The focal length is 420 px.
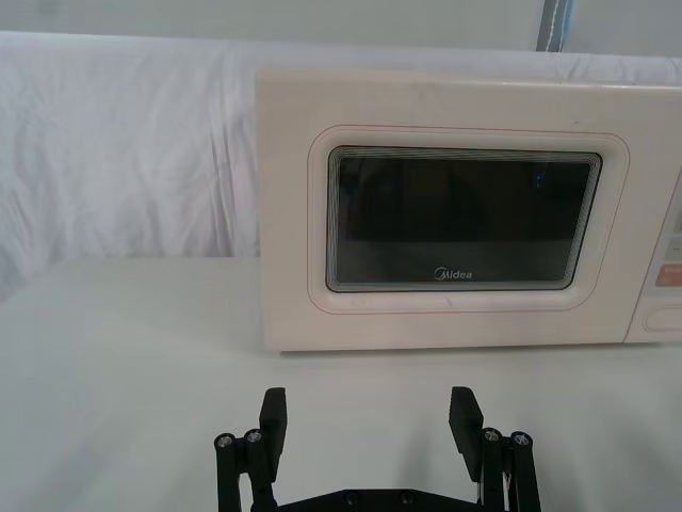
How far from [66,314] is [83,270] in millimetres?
123

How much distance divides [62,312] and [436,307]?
41.5 cm

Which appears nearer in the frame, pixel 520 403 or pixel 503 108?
pixel 503 108

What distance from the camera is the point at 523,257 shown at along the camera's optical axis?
0.376 metres

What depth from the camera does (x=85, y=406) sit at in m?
0.343

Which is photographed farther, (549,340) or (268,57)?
(268,57)

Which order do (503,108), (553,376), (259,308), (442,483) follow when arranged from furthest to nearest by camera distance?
1. (259,308)
2. (553,376)
3. (503,108)
4. (442,483)

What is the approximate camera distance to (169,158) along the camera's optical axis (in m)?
0.650

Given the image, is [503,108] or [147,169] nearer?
[503,108]

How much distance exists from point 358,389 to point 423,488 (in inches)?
4.02

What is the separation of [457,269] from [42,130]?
2.056 ft

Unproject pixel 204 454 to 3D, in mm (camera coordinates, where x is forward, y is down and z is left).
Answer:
(302, 143, 101)

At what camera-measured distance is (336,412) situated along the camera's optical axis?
0.340 m

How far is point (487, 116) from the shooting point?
1.044ft

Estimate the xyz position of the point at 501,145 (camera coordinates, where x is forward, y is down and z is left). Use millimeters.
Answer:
(330, -87, -123)

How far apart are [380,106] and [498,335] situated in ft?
0.778

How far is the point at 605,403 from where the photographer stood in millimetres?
352

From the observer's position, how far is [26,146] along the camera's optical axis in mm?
620

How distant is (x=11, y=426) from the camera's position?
32.4cm

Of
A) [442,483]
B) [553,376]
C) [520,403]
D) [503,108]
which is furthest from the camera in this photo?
[553,376]

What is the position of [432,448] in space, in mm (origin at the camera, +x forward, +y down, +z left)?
(309, 141, -64)

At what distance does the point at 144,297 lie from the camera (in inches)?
20.12

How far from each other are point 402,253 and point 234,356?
18.9cm
